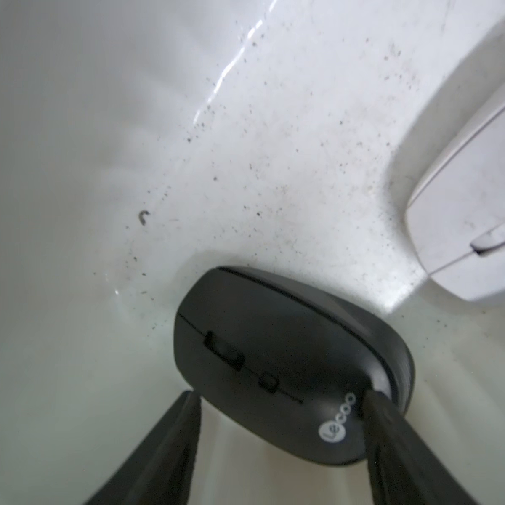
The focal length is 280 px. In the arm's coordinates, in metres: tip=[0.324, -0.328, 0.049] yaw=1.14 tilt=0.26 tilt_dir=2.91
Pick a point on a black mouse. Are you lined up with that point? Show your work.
Black mouse: pixel (281, 353)
Where the gripper would land: (287, 374)
Error right in the picture ≈ -0.002 m
Error up in the picture ≈ 0.007 m
Picture right, in the arm's axes = (cos(yaw), sin(yaw)) = (cos(1.14), sin(1.14)) = (0.418, 0.909)
Picture up, in the arm's axes = (-sin(yaw), cos(yaw)) = (-0.909, 0.418)
Move = error right × picture right + error up × picture up = -0.002 × (0.418, 0.909) + 0.007 × (-0.909, 0.418) = (-0.007, 0.001) m
Goal = tip + move = (0.324, -0.328) + (-0.007, 0.001) = (0.317, -0.327) m
Distance to move = √((-0.007)² + 0.001²) = 0.007 m
Lined up (within 0.02 m)? 0.007 < 0.02, so yes
